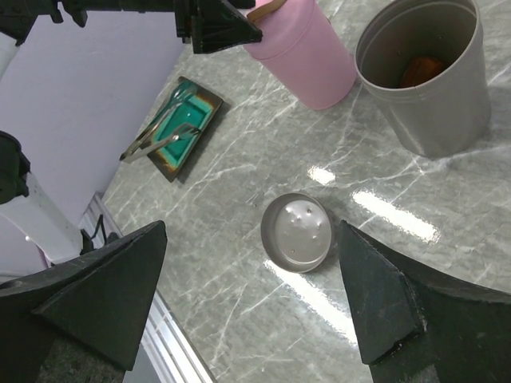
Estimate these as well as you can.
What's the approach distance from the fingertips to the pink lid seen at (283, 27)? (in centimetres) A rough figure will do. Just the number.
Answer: 31
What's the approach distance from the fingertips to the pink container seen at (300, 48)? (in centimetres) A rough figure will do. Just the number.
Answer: 31
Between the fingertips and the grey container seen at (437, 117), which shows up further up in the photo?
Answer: the grey container seen at (437, 117)
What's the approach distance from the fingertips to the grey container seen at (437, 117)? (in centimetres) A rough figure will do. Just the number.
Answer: 16
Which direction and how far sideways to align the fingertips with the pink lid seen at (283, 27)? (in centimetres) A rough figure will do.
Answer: right by 3
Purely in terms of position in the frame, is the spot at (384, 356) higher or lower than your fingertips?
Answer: lower
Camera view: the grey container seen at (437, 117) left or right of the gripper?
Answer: right
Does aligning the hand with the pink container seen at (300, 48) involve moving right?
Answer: yes
